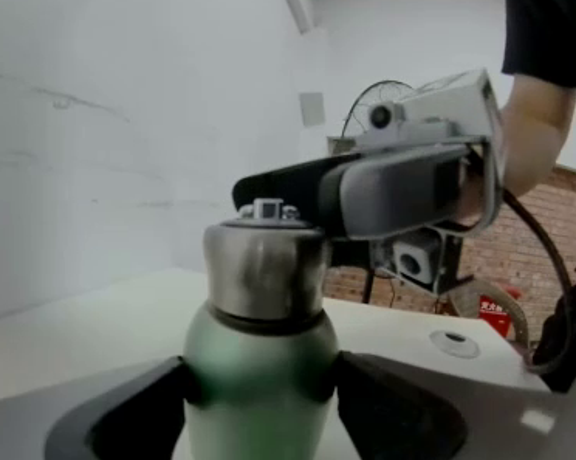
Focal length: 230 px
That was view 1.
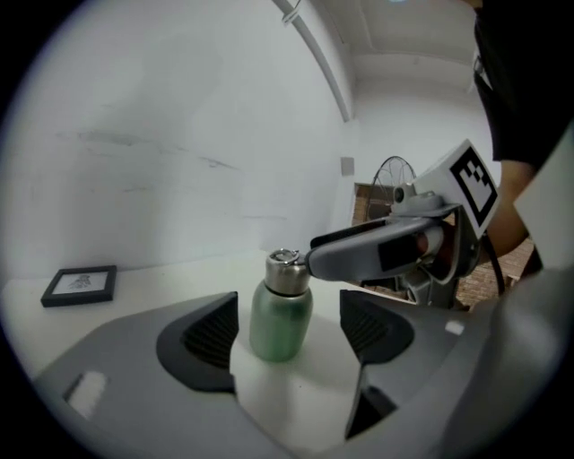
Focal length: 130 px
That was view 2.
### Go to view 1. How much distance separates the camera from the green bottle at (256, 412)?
0.081 m

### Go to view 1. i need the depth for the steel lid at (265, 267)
0.083 m

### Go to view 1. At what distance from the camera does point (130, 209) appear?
0.345 m

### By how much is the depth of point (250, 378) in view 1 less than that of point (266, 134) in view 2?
0.369 m

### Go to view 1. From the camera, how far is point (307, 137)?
1.451 m

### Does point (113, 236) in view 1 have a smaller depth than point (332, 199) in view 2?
Yep

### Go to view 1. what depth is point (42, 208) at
0.201 m

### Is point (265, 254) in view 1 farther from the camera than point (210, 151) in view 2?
Nope

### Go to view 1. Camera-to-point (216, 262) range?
0.088 m

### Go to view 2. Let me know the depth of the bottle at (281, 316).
0.112 m

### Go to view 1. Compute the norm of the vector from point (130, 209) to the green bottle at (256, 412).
0.386 m

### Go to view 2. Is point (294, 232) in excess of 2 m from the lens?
Nope

